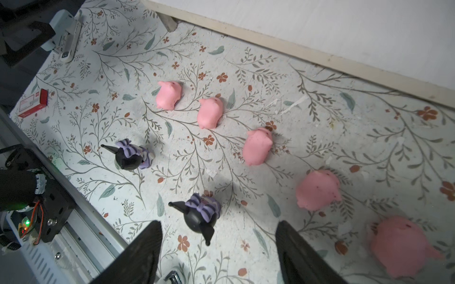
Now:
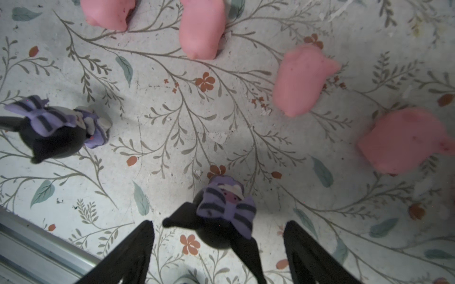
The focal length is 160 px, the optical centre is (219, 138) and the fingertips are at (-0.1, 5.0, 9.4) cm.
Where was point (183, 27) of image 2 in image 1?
[200, 112]
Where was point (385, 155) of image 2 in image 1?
[302, 196]
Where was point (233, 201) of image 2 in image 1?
[204, 203]
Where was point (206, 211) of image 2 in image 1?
[189, 203]
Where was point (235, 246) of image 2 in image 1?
[203, 230]
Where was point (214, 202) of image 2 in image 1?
[194, 199]
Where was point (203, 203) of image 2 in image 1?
[189, 199]
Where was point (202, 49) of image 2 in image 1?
[207, 124]
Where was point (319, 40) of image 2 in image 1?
[274, 124]
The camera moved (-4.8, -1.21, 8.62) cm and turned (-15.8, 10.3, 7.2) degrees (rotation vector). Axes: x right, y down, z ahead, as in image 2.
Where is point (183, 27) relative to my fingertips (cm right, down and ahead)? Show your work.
In image 1: (200, 112)
Lens distortion: small
Without the rotation = (200, 112) rotated by (15.8, -10.3, -7.2) degrees = (160, 66)
Disparity in y = 66 − 27 = 39 px
Pixels from centre = 66 − 138 = -72 px
Depth = (focal length × move down − pixels from centre × move ahead) ÷ disparity = (160 × (-1.21) − (-72) × 8.62) ÷ 39 = (-193.6 − (-620.64)) ÷ 39 = 427.04 ÷ 39 = 10.9 cm
Right of the camera ≈ -2.4 cm
Down from the camera ≈ -7.1 cm
Offset = (right, down, depth) − fingertips = (-2.4, -7.1, 10.9) − (-0.1, 5.0, 9.4) = (-2.3, -12.1, 1.5) cm
Between the fingers? no
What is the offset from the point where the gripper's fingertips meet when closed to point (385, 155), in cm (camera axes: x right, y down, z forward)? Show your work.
In image 1: (302, 196)
Lens distortion: small
Without the rotation = (302, 196) rotated by (15.8, -10.3, -7.2) degrees = (268, 139)
Disparity in x = 268 − 385 = -117 px
Pixels from centre = 268 − 219 = 49 px
Depth = (focal length × move right − pixels from centre × move ahead) ÷ disparity = (160 × (-4.8) − 49 × 8.62) ÷ (-117) = (-768 − 422.38) ÷ (-117) = -1190.38 ÷ (-117) = 10.2 cm
Right of the camera = (x − centre x) × depth ÷ focal length = (385 − 219) × 10.2 ÷ 160 = 10.6 cm
Down from the camera = (y − centre y) × depth ÷ focal length = (155 − 138) × 10.2 ÷ 160 = 1.1 cm
Offset = (right, down, depth) − fingertips = (10.6, 1.1, 10.2) − (-0.1, 5.0, 9.4) = (10.7, -3.9, 0.8) cm
Between the fingers? no
